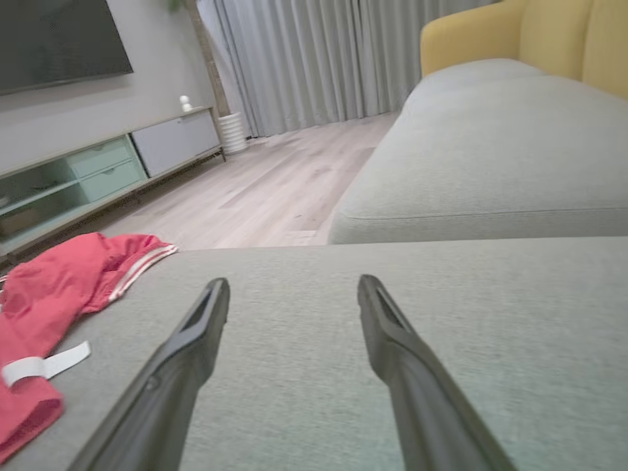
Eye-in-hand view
what is distance of the spot at pixel [89, 160] to the camera
184.9cm
Depth-wise, which is further back, the spot at pixel [69, 432] or the spot at pixel [611, 224]?
the spot at pixel [611, 224]
Along the viewing direction, how far away is the spot at pixel [413, 222]?
46.2cm
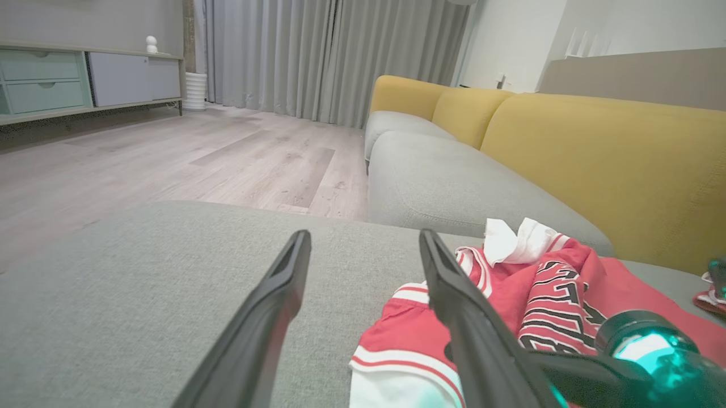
what is distance of the spot at pixel [273, 59] to the camera
322.1cm
Depth-wise, which is further back, the spot at pixel [456, 137] or the spot at pixel [422, 143]?
the spot at pixel [456, 137]
Along the viewing direction, how far away is the spot at pixel [324, 16]?
304.5cm
